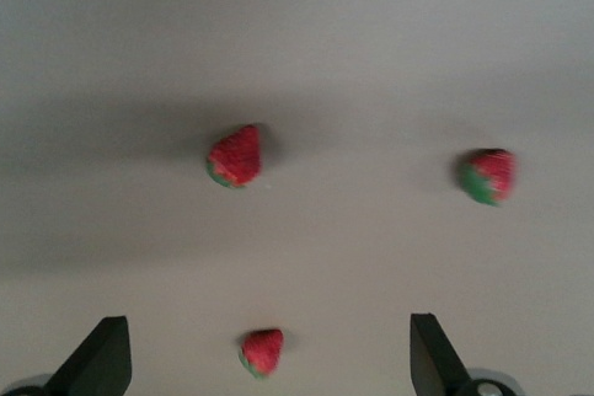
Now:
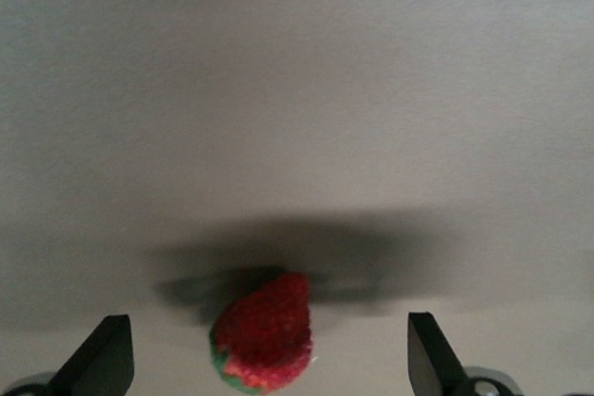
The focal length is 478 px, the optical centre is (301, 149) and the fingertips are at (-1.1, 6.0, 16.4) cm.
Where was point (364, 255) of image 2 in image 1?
[289, 114]
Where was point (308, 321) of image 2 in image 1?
[258, 152]
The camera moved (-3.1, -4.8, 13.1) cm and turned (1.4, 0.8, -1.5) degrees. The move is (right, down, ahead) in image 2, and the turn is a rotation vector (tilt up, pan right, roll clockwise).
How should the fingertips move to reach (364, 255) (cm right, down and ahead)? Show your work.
Match in image 1: (289, 114)
Lens distortion: small
With the camera's turn undone = (289, 114) rotated by (-1.4, -0.8, 1.5) degrees = (283, 125)
Shift in y = 125 - 255 = -130 px
Pixels from centre = 125 - 149 = -24 px
Depth = (focal length * move down - pixels from centre * move ahead) / shift = (478 * (-4.8) - (-24) * 13.1) / (-130) = (-2294.4 - (-314.4)) / (-130) = -1980 / (-130) = 15.2 cm
Right of the camera = (x - centre x) * depth / focal length = (364 - 301) * 15.2 / 478 = 2.0 cm
Down from the camera = (y - centre y) * depth / focal length = (255 - 149) * 15.2 / 478 = 3.4 cm
Offset = (right, down, depth) - fingertips = (2.0, 3.4, 15.2) - (-1.1, 6.0, 16.4) = (3.1, -2.6, -1.2) cm
Would the fingertips close on that exact spot? no
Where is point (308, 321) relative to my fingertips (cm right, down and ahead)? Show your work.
Match in image 1: (258, 152)
Lens distortion: small
With the camera's turn undone = (258, 152) rotated by (-1.4, -0.8, 1.5) degrees = (251, 162)
Shift in y = 162 - 321 = -159 px
Pixels from centre = 162 - 149 = 13 px
Depth = (focal length * move down - pixels from centre * move ahead) / shift = (478 * (-4.8) - 13 * 13.1) / (-159) = (-2294.4 - 170.3) / (-159) = -2464.7 / (-159) = 15.5 cm
Right of the camera = (x - centre x) * depth / focal length = (308 - 301) * 15.5 / 478 = 0.2 cm
Down from the camera = (y - centre y) * depth / focal length = (321 - 149) * 15.5 / 478 = 5.6 cm
Offset = (right, down, depth) - fingertips = (0.2, 5.6, 15.5) - (-1.1, 6.0, 16.4) = (1.3, -0.4, -0.9) cm
Would the fingertips close on that exact spot? yes
